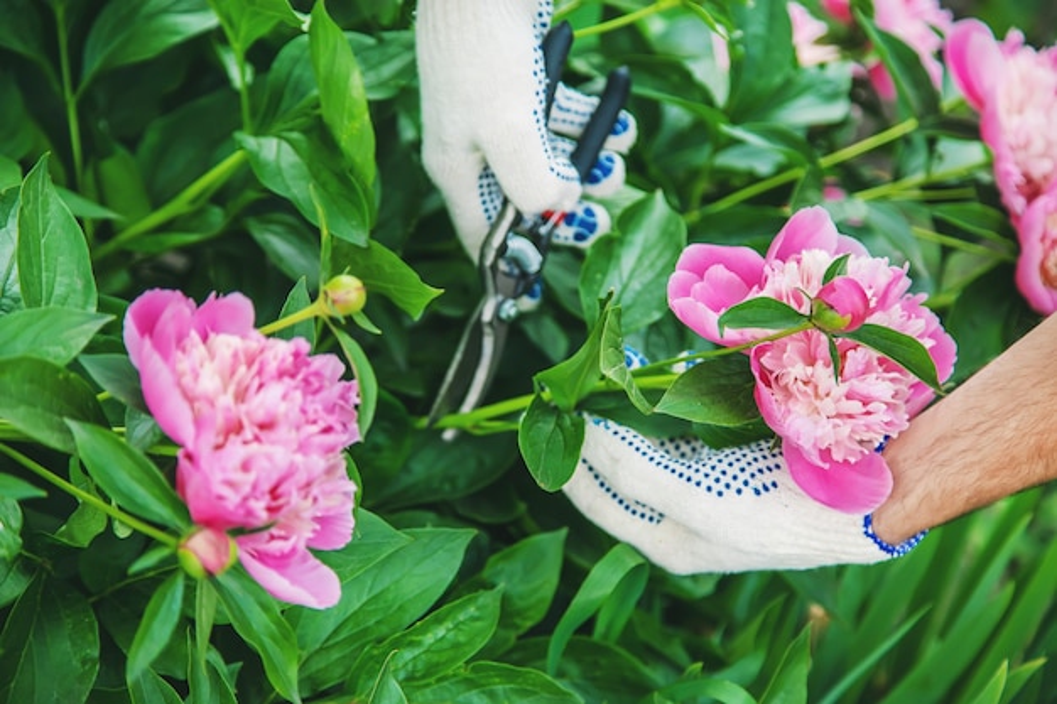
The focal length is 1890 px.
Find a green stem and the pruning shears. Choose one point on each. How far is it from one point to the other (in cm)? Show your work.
Green stem: pixel (601, 385), depth ~ 89.9 cm
Pruning shears: pixel (519, 249), depth ~ 91.4 cm
Gap across the image ~ 7.7 cm
Depth gap = 91.4 - 89.9 = 1.5 cm
Straight-line distance = sqrt(gap across the image**2 + depth gap**2) = sqrt(7.7**2 + 1.5**2) = 7.8 cm
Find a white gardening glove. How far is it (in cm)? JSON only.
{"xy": [713, 505], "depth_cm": 88.6}
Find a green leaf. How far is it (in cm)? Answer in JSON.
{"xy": [375, 591], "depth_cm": 91.4}
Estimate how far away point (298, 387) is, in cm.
74.9
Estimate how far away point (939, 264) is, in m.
1.152
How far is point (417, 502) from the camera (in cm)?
103.2
